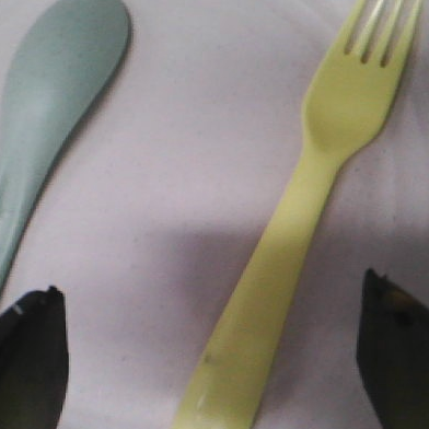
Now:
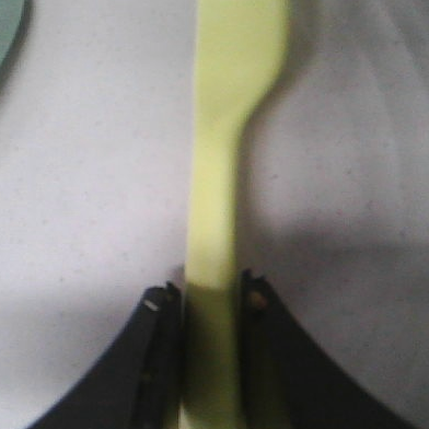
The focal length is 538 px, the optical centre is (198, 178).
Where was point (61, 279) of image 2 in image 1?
[134, 243]
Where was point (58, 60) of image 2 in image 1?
[149, 81]
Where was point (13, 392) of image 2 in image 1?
[88, 325]
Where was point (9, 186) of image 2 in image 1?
[102, 170]
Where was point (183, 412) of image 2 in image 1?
moved
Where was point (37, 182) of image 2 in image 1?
[124, 168]
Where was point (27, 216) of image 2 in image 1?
[113, 193]
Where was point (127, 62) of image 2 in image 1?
[200, 87]
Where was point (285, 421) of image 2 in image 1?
on the gripper
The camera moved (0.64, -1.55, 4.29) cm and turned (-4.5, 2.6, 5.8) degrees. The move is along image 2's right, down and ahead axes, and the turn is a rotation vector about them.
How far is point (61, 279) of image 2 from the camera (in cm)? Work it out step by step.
In image 1: (134, 243)
Lens distortion: small
With the camera's turn undone = (134, 243) rotated by (4.5, -2.6, -5.8) degrees = (114, 208)
Shift in y = 208 - 279 = -71 px
Pixels from centre = 208 - 178 = 30 px
Depth = (focal length × move down - pixels from centre × move ahead) / shift = (538 × (-1.55) - 30 × 4.29) / (-71) = (-833.9 - 128.7) / (-71) = -962.6 / (-71) = 13.6 cm
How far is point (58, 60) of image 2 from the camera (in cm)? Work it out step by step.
In image 1: (149, 81)
Lens distortion: small
With the camera's turn undone = (149, 81) rotated by (4.5, -2.6, -5.8) degrees = (111, 43)
Shift in x = 111 - 58 = 53 px
Pixels from centre = 111 - 198 = -87 px
Depth = (focal length × move right - pixels from centre × move ahead) / shift = (538 × 0.64 - (-87) × 4.29) / 53 = (344.32 - (-373.23)) / 53 = 717.55 / 53 = 13.5 cm
